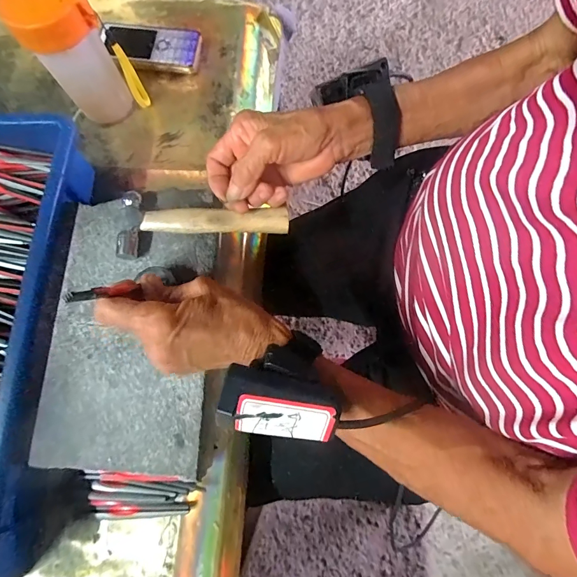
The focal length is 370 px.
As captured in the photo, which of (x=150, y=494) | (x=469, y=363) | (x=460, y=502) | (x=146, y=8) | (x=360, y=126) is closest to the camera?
(x=460, y=502)

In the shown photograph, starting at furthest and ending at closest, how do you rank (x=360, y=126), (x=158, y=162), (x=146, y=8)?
(x=146, y=8) → (x=158, y=162) → (x=360, y=126)

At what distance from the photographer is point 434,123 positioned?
305mm

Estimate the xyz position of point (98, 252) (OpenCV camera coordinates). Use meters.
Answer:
(-0.171, -0.032, 0.331)

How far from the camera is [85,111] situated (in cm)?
40.9

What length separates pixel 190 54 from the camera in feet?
1.441

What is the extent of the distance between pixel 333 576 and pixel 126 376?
0.721 metres

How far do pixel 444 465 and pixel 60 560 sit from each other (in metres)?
0.331

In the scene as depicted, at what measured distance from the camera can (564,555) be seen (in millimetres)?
193

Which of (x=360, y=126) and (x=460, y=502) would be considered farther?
(x=360, y=126)

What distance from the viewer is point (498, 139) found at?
0.782 ft

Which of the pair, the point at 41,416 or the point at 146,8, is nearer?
the point at 41,416

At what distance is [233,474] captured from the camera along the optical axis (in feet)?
1.143

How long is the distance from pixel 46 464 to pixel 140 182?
0.942ft

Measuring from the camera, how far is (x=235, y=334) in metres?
0.237

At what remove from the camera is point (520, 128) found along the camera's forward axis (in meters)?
0.226

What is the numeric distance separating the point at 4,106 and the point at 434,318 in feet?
1.749

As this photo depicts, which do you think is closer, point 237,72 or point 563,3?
point 563,3

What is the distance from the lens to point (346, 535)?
2.552ft

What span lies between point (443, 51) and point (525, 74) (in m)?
1.028

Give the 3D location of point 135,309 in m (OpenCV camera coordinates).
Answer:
(-0.093, 0.013, 0.222)

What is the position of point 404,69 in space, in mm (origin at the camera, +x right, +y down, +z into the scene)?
(348, -657, 1098)

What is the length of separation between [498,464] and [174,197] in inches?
12.88
